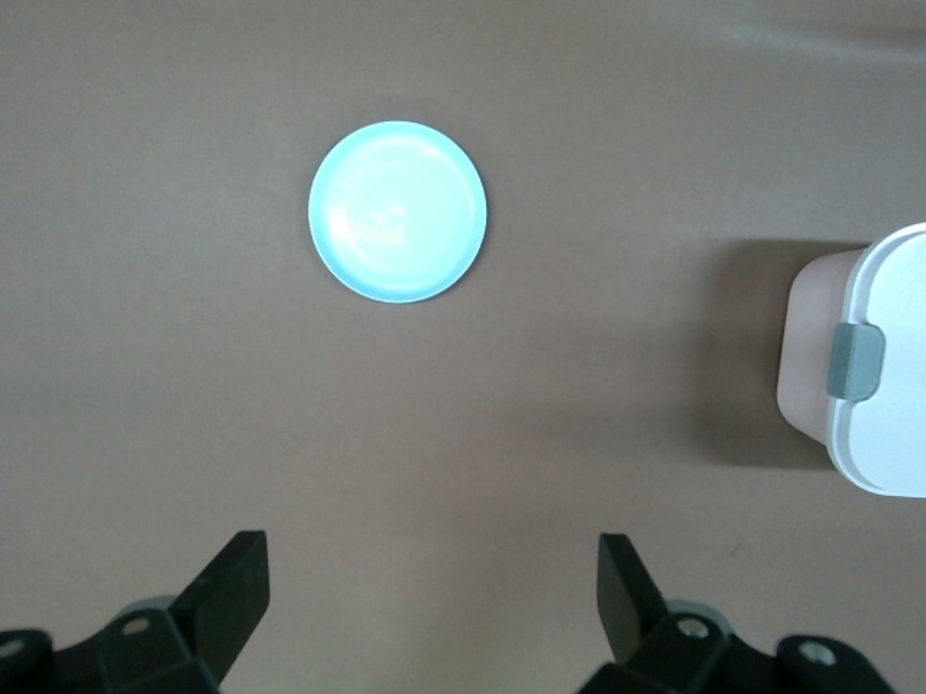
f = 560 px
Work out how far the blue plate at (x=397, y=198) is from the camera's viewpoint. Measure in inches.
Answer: 23.3
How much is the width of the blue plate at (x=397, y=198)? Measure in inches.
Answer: 7.2
